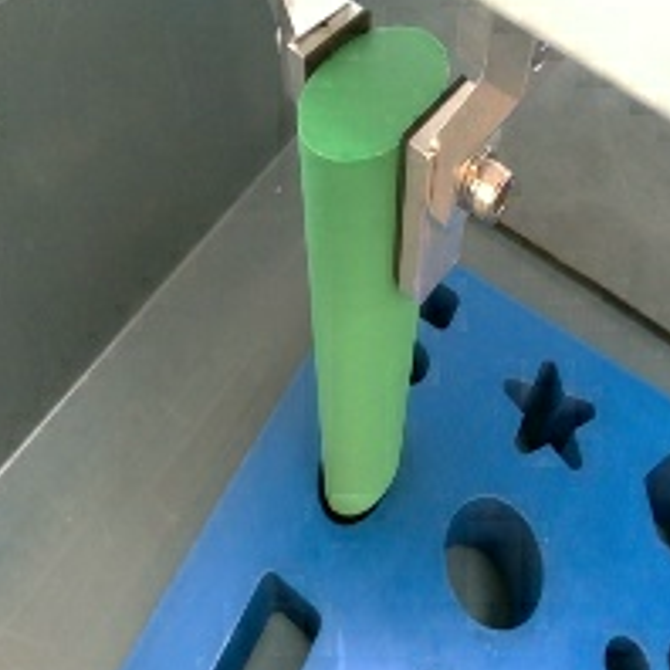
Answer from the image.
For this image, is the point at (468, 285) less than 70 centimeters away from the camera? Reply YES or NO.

YES

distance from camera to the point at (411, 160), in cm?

approximately 10.7 centimeters

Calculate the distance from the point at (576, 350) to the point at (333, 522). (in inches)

approximately 5.7 inches

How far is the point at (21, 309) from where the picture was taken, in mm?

approximately 277 millimeters

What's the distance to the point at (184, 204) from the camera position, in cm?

approximately 34.6 centimeters

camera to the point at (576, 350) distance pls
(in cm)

approximately 27.4 centimeters

